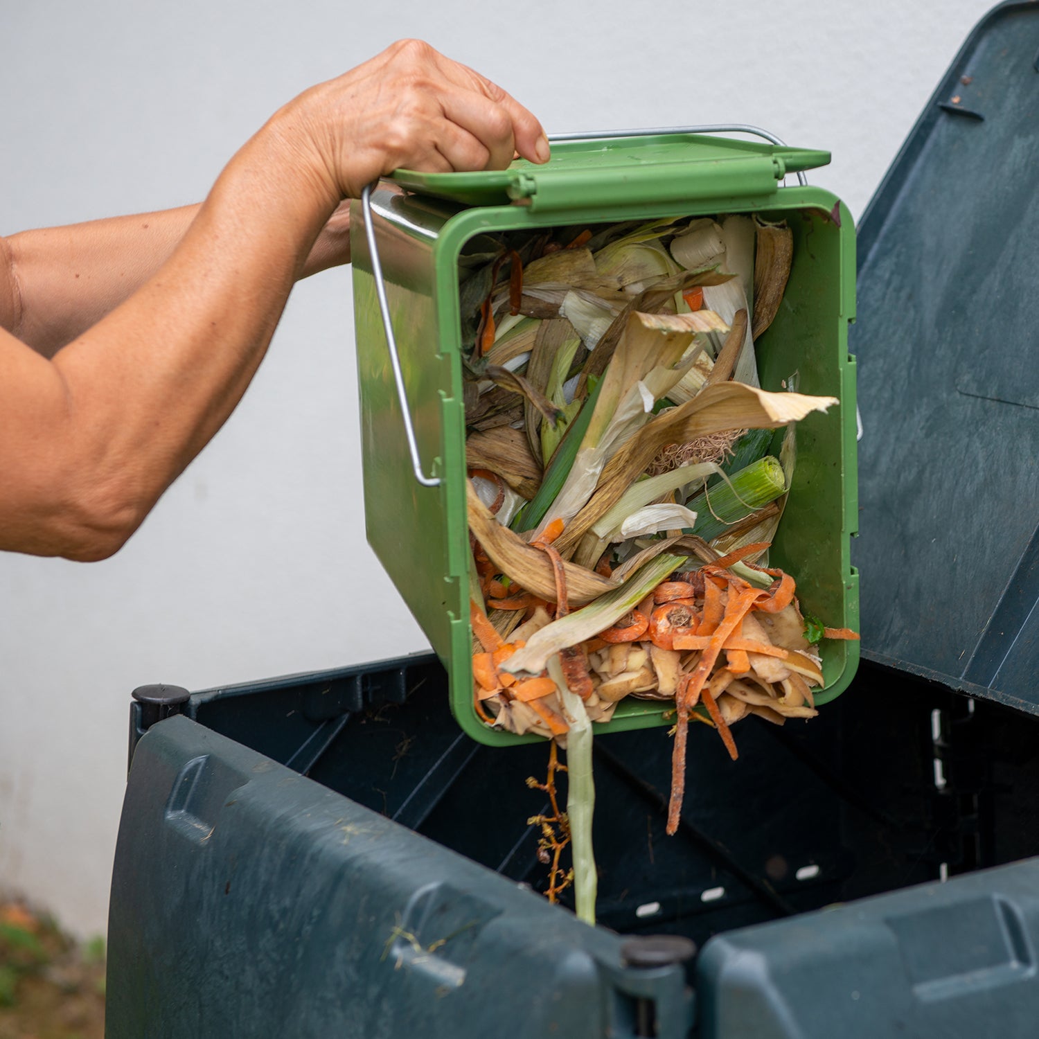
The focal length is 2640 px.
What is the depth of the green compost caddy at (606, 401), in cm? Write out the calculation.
Edges: (602, 133), (602, 729)
Real size ~ 29.2 cm
Apparent size = 729 - 133 = 596 px
Depth = focal length * real size / apparent size = 2640 * 29.2 / 596 = 129.3 cm
